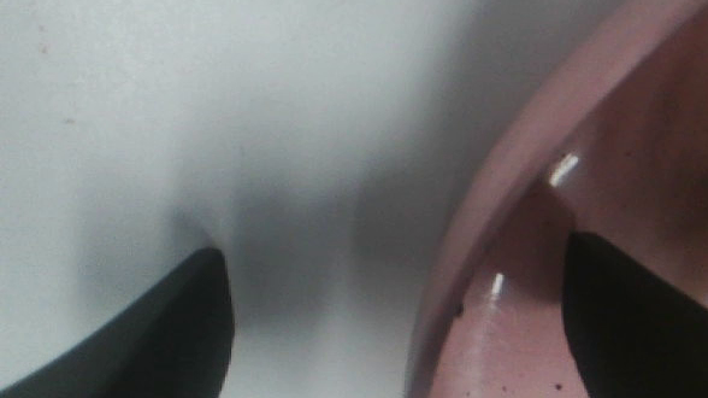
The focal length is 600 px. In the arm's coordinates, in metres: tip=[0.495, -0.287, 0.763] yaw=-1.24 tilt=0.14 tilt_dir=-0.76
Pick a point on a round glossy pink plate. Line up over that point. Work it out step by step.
Round glossy pink plate: at (477, 215)
Where the gripper would land: (387, 284)
Offset right in the image ≈ 0.016 m
Offset up in the image ≈ 0.017 m
Image right, in the arm's axes = (cos(yaw), sin(yaw)) = (cos(-1.24), sin(-1.24)) = (0.325, -0.946)
Image up, in the arm's axes = (-sin(yaw), cos(yaw)) = (0.946, 0.325)
Move = offset right × image right + offset up × image up = 0.016 × (0.325, -0.946) + 0.017 × (0.946, 0.325) = (0.021, -0.010) m
Target = tip + move = (0.495, -0.287) + (0.021, -0.010) = (0.516, -0.297) m
Length of the move = √(0.021² + (-0.010)²) = 0.023 m
Lined up before the move (within 0.02 m)? 0.023 ≥ 0.02, so no
